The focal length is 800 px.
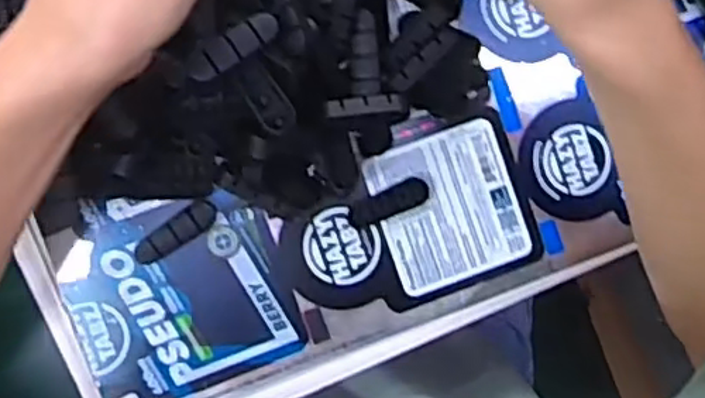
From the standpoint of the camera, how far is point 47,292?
0.445 m

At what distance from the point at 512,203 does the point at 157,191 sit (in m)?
0.199

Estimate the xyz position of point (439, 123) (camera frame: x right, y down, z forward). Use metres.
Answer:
(0.050, -0.043, 0.457)

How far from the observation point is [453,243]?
0.459 meters

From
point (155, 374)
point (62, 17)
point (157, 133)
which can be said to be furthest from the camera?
point (155, 374)

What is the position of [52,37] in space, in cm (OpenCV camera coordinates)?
(-10.5, -5.6, 28.6)

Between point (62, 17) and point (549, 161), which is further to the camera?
point (549, 161)

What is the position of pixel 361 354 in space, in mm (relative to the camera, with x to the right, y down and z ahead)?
(5, 90, 461)

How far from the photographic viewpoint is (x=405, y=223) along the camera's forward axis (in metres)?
0.457

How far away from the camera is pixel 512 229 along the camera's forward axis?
46.2cm

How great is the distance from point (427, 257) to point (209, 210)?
0.411ft

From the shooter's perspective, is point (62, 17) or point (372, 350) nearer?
point (62, 17)

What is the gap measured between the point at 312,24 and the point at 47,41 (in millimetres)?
143

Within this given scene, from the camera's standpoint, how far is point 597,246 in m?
0.465

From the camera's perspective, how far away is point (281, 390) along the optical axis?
46.0 centimetres

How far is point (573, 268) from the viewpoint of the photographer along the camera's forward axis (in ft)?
1.540

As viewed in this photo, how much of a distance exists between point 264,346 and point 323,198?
0.293ft

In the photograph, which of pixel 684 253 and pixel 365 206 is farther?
pixel 365 206

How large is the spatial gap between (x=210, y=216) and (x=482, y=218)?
0.506ft

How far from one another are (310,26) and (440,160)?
0.114 m

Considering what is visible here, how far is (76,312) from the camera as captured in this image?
439 mm

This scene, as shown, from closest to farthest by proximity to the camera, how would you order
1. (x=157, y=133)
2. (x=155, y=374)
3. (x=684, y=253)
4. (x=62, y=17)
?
(x=62, y=17), (x=684, y=253), (x=157, y=133), (x=155, y=374)

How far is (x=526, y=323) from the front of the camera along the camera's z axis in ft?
2.452
